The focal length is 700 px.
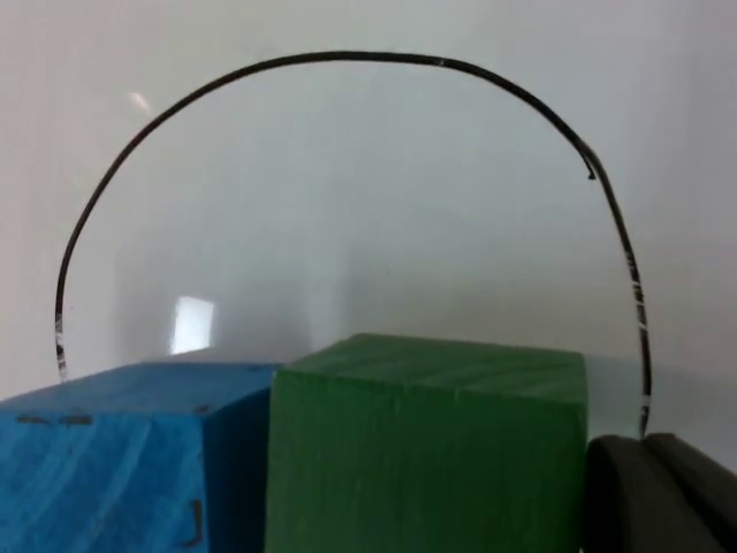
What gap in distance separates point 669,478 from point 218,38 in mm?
142

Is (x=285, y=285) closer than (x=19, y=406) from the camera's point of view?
No

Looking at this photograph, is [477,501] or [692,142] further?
[692,142]

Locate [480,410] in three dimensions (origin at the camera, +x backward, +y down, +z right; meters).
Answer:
(-0.101, 0.016, 0.016)

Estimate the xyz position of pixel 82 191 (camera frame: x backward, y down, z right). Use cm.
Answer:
(-19.1, -2.8, -7.7)

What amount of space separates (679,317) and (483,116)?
60 millimetres

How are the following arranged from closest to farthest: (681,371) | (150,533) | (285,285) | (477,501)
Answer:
(477,501), (150,533), (681,371), (285,285)

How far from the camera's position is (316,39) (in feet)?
0.552

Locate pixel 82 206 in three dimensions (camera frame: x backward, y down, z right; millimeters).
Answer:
(-191, -24, -77)

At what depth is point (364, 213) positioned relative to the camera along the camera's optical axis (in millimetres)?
166

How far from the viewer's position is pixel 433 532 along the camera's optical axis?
0.337 ft

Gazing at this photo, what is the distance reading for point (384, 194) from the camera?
0.165 metres

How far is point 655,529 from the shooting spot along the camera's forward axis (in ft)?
0.285

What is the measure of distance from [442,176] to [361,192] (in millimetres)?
20

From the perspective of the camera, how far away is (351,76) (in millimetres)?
166

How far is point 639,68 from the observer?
0.147 m

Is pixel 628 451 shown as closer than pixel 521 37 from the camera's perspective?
Yes

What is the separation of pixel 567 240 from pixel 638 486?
0.067 m

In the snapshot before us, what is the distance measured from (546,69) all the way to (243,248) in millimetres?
82

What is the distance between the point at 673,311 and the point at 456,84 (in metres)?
0.068

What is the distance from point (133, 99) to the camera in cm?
18.5

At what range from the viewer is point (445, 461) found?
102 millimetres

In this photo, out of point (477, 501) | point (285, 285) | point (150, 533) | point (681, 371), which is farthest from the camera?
point (285, 285)
